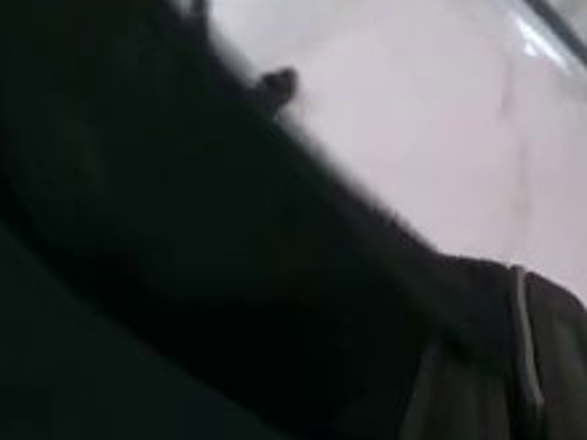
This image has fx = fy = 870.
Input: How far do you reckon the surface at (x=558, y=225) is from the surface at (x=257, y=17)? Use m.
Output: around 0.55 m
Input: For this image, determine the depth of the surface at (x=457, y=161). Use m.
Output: around 1.30 m
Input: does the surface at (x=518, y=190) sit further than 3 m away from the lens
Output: no
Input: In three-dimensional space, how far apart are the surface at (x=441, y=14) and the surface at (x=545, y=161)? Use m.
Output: around 0.31 m
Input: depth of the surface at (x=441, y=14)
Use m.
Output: around 1.46 m
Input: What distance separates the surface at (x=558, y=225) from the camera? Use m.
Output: around 1.28 m
